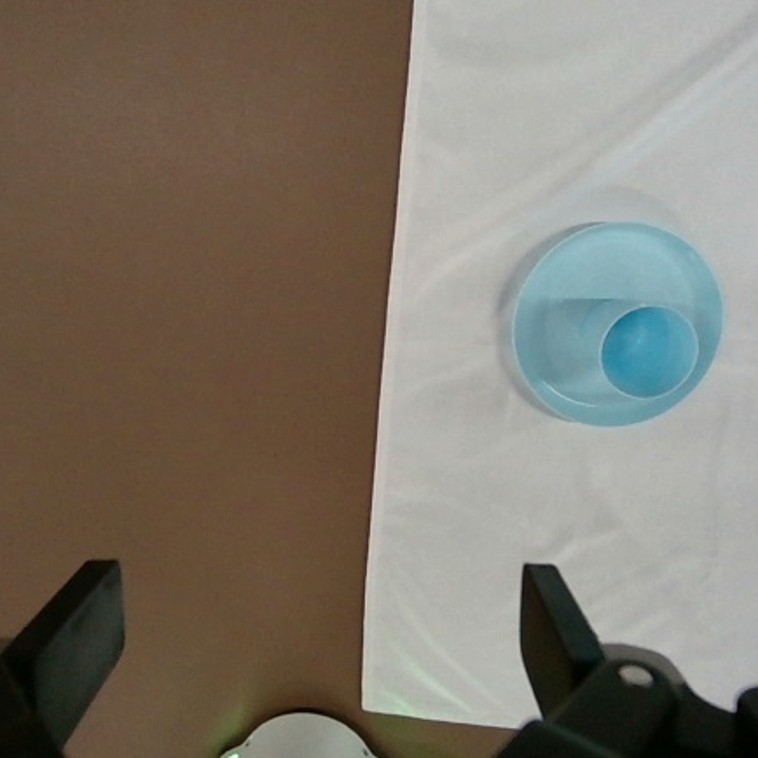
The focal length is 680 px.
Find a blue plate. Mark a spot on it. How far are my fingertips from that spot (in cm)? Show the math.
Where the fingertips would meet: pixel (321, 602), depth ≈ 16.4 cm
Blue plate: pixel (634, 261), depth ≈ 59.3 cm
Ahead = object depth - fingertip depth = 59.3 - 16.4 = 42.9 cm
Right of the fingertips ≈ 24.9 cm
Down from the fingertips ≈ -13.7 cm
Total distance = sqrt(ahead^2 + right^2 + down^2) = sqrt(42.9^2 + 24.9^2 + (-13.7)^2) = 51.5 cm
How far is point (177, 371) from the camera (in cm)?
62.8
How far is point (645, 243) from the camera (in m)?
0.590
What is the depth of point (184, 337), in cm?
62.1
